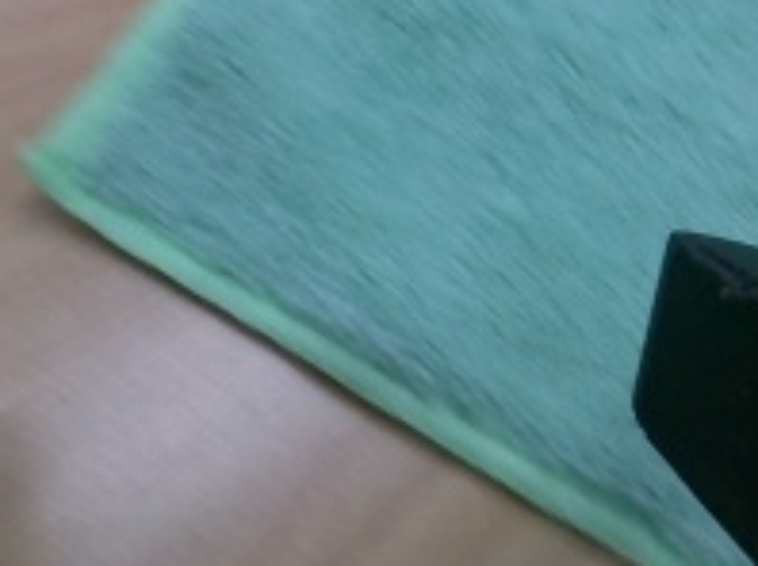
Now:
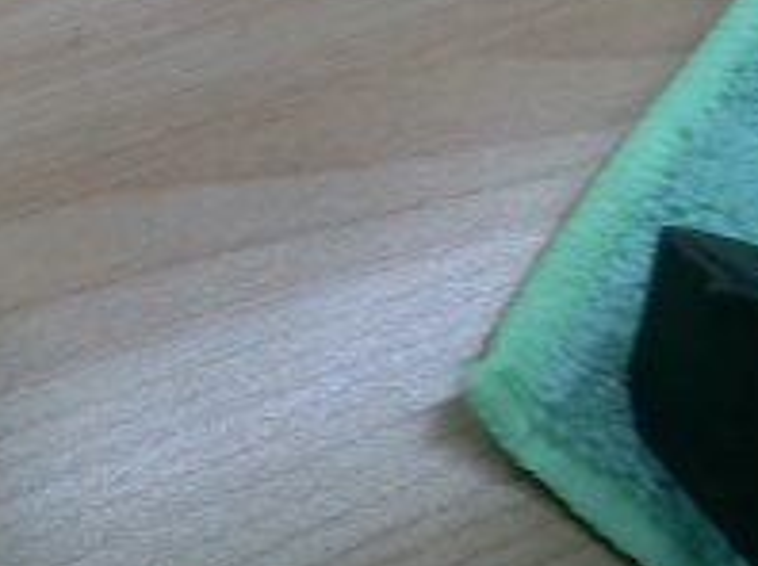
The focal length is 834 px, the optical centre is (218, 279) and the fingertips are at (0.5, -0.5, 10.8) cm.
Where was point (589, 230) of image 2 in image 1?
[116, 55]
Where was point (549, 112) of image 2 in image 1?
out of view
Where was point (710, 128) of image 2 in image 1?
out of view
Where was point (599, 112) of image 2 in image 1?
out of view
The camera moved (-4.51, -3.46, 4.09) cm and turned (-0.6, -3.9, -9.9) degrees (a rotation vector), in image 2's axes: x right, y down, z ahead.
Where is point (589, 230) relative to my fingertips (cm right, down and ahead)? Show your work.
Same point in image 1: (116, 55)
Lens distortion: small
Corrected for the turn = (116, 55) rotated by (0.6, 3.9, 9.9) degrees = (213, 37)
Disparity in x = 213 - 589 = -376 px
Pixels from centre = 213 - 218 = -5 px
Depth = (focal length * move right - pixels from centre * move ahead) / disparity = (834 * (-4.51) - (-5) * 4.09) / (-376) = (-3761.34 - (-20.45)) / (-376) = -3740.89 / (-376) = 9.9 cm
Right of the camera = (x - centre x) * depth / focal length = (589 - 218) * 9.9 / 834 = 4.4 cm
Down from the camera = (y - centre y) * depth / focal length = (230 - 279) * 9.9 / 834 = -0.6 cm
From the fingertips = (right, down, depth) - fingertips = (4.4, -0.6, 9.9) - (0.5, -0.5, 10.8) = (3.9, -0.1, -0.9) cm
Between the fingers? maybe
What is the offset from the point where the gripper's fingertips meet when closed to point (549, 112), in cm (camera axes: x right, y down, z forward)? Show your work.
Same point in image 1: out of view, so can't triangulate
Depth by eye ≈ 11.8 cm
Right of the camera = (x - centre x) * depth / focal length = (549 - 218) * 11.8 / 834 = 4.7 cm
Down from the camera = (y - centre y) * depth / focal length = (112 - 279) * 11.8 / 834 = -2.4 cm
From the fingertips = (right, down, depth) - fingertips = (4.7, -2.4, 11.8) - (0.5, -0.5, 10.8) = (4.2, -1.9, 1.0) cm
Between the fingers? no
